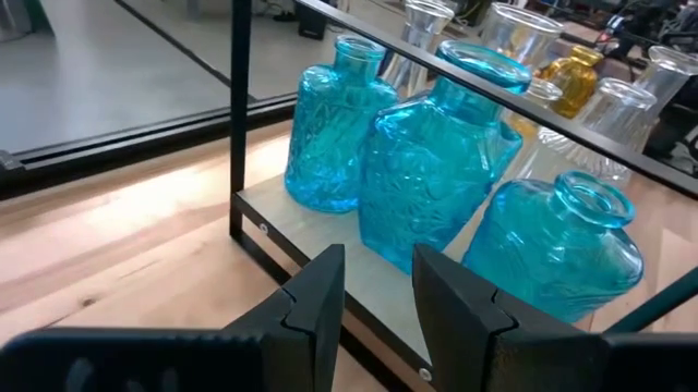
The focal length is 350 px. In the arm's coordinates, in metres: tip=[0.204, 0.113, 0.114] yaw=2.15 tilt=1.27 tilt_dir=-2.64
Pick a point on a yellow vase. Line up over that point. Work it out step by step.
Yellow vase: at (570, 74)
Going straight down, the gripper lands: below the image
Error right in the image ≈ 0.231 m
Error up in the image ≈ 0.305 m
Image right, in the arm's axes = (cos(yaw), sin(yaw)) = (cos(2.15), sin(2.15)) = (-0.547, 0.837)
Image up, in the arm's axes = (-sin(yaw), cos(yaw)) = (-0.837, -0.547)
Move = error right · image right + error up · image up = 0.231 · (-0.547, 0.837) + 0.305 · (-0.837, -0.547) = (-0.382, 0.027) m
Goal = tip + move = (0.204, 0.113) + (-0.382, 0.027) = (-0.178, 0.140) m
Distance to move = √((-0.382)² + 0.027²) = 0.383 m
Lined up before the move (within 0.02 m)? 0.383 ≥ 0.02, so no
